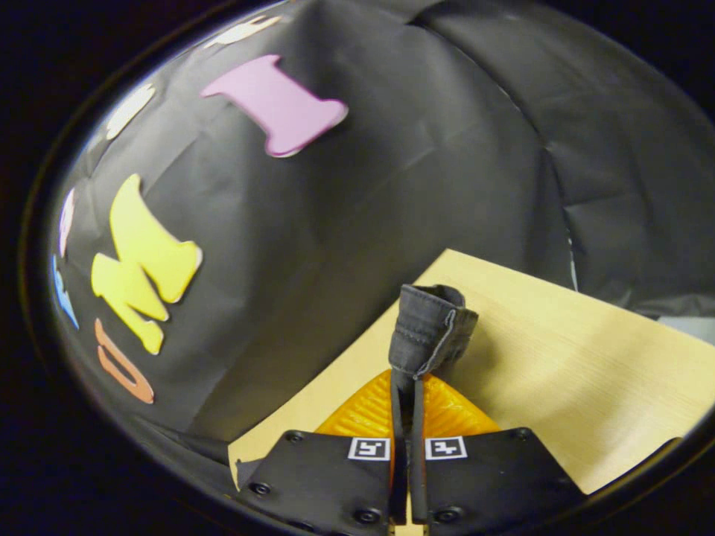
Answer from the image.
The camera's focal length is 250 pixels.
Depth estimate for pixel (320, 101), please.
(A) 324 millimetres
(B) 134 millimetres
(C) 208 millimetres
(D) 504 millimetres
(A)
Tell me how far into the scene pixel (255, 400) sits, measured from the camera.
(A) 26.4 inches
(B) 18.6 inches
(B)
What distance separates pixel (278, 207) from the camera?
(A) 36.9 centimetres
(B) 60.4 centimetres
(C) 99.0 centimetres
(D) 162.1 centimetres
(A)
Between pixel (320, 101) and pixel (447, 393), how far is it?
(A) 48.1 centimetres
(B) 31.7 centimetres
(A)
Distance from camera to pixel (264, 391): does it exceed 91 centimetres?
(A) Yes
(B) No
(B)
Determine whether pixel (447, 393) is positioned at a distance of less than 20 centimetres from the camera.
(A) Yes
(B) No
(A)
